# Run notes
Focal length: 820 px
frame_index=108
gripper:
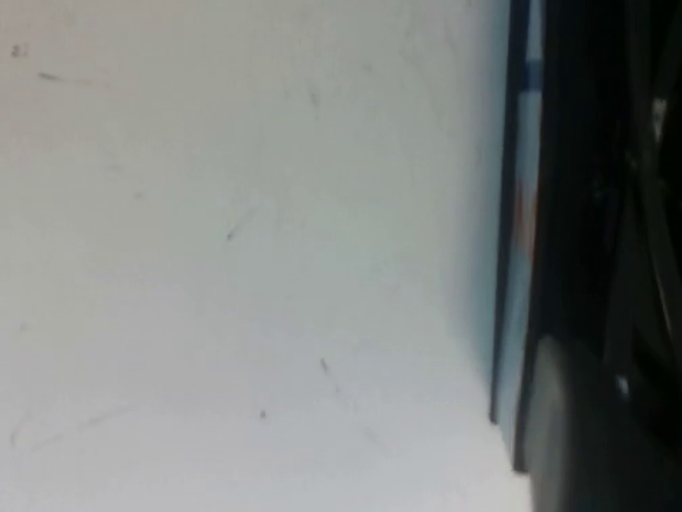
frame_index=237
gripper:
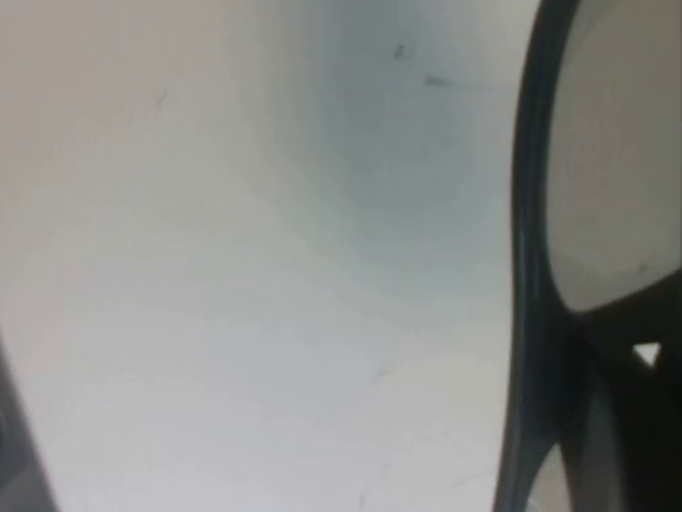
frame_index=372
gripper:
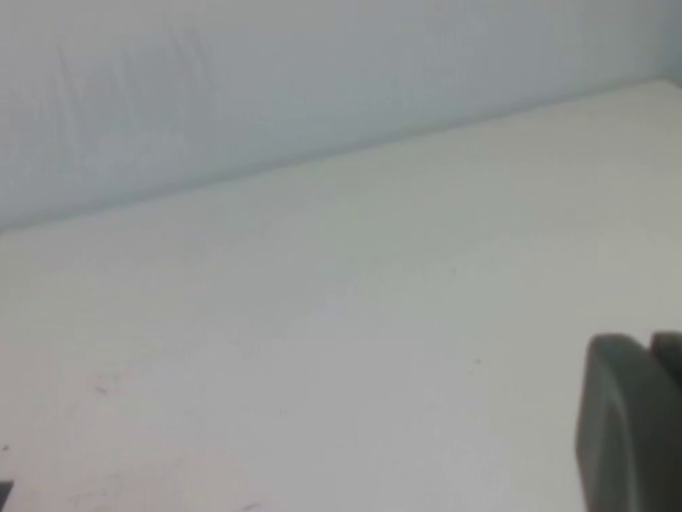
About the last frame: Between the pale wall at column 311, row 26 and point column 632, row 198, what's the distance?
Just about 31.3 cm.
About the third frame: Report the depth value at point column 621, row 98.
Roughly 81.2 cm from the viewpoint.
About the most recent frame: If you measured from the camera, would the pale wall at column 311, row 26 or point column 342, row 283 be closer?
Point column 342, row 283, it seems.
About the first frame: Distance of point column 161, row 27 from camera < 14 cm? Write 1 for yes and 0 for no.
0
